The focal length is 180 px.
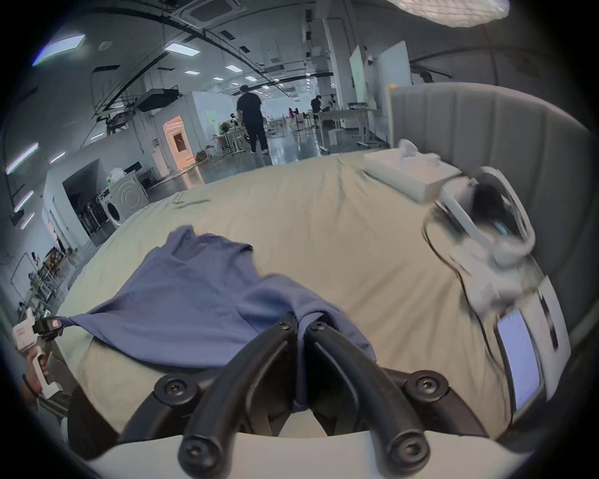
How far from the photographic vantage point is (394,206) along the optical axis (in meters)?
0.415

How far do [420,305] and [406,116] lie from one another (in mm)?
824

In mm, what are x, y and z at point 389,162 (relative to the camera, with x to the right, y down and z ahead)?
(297, -255, 504)

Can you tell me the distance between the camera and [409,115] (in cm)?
55.9

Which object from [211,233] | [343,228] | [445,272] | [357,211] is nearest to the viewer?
[445,272]

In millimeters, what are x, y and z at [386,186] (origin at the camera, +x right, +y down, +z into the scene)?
(275, -171, 506)

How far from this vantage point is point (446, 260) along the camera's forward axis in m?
0.255

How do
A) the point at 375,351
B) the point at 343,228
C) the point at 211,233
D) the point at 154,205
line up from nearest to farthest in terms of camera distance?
the point at 375,351 → the point at 343,228 → the point at 211,233 → the point at 154,205

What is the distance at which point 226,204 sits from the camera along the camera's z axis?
1.994ft

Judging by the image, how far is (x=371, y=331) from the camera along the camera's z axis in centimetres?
20.5

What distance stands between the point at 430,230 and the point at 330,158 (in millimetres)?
661

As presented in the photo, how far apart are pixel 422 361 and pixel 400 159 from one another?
52.9cm

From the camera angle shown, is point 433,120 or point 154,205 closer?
point 433,120

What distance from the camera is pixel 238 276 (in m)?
0.291

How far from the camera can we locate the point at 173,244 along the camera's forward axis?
398 mm

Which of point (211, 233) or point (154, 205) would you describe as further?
point (154, 205)

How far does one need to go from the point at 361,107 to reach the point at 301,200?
3.360 metres

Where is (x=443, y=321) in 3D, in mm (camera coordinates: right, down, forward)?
(205, 117, 181)

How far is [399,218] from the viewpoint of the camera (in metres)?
0.374

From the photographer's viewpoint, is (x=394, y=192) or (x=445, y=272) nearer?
(x=445, y=272)

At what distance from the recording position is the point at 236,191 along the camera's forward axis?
2.276ft

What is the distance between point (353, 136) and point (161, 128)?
7196 millimetres

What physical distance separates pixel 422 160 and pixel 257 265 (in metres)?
0.554
